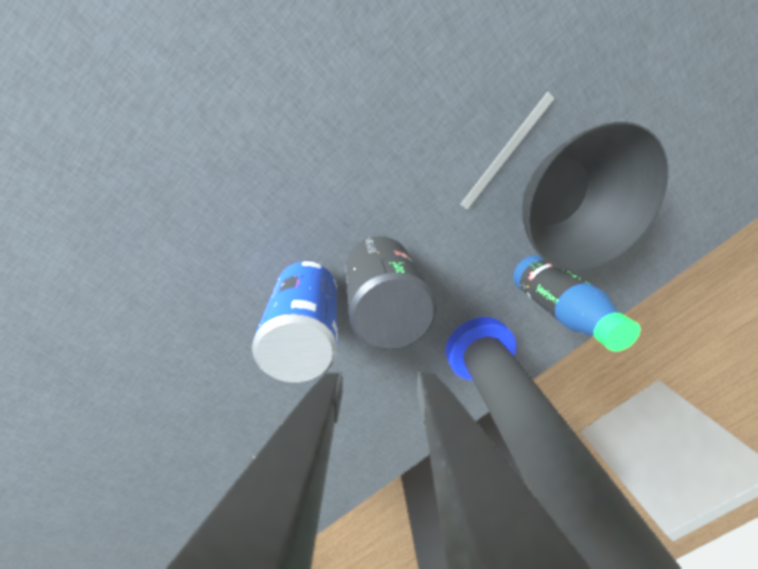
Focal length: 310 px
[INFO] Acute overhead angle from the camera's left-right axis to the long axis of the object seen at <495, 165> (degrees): 54
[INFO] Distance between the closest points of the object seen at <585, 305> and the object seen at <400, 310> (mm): 131
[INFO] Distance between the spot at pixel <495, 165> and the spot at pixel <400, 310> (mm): 188
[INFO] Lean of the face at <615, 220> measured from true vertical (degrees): 28
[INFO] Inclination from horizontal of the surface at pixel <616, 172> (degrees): 59
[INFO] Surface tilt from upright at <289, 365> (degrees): 90
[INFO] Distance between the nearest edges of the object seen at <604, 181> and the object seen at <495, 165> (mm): 30
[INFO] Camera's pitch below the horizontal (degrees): 64
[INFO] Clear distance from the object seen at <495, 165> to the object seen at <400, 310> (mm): 75
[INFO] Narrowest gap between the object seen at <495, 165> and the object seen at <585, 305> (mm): 101
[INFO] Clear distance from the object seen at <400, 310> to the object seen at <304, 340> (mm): 14
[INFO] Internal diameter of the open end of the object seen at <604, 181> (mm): 130
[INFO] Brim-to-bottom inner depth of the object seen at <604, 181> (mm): 59
